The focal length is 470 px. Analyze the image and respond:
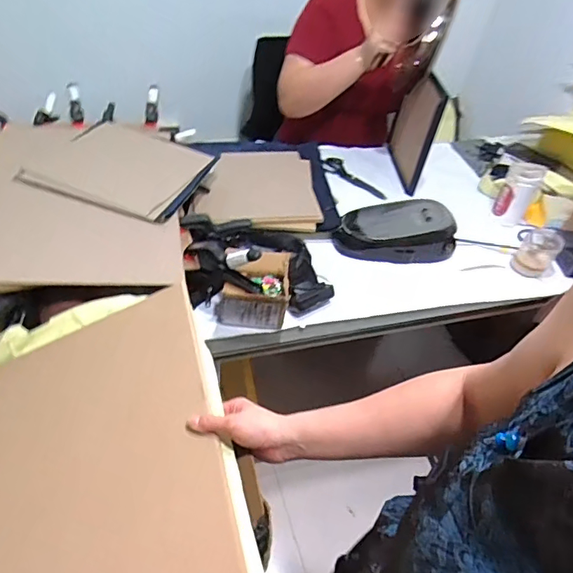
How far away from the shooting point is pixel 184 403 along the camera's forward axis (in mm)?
650

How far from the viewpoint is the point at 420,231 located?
1.202 m

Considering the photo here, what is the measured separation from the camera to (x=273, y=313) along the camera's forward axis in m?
0.946

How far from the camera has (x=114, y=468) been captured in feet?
1.993

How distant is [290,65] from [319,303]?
0.832 m

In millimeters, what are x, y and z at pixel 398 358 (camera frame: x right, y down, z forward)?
(451, 304, 1935)

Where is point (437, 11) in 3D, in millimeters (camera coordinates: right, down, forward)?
(398, -726, 1370)

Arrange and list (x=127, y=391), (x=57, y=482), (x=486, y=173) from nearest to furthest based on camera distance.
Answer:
(x=57, y=482) < (x=127, y=391) < (x=486, y=173)

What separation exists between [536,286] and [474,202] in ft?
1.210

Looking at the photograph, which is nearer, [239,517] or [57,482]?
[239,517]

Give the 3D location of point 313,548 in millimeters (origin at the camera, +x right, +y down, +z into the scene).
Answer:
(80, 789, 1332)

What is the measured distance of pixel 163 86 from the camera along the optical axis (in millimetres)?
2086

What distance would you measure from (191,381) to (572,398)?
0.512 m

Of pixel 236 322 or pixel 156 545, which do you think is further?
pixel 236 322

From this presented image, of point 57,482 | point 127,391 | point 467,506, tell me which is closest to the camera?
point 467,506

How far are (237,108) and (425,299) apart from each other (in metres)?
1.399

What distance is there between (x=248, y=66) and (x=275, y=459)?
5.849 ft

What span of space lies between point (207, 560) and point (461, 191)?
129.5 cm

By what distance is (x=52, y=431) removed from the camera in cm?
65.0

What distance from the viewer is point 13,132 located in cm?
110.5

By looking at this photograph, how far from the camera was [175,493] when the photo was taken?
22.81 inches

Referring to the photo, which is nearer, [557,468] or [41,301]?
[557,468]

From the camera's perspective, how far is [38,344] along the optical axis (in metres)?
0.746
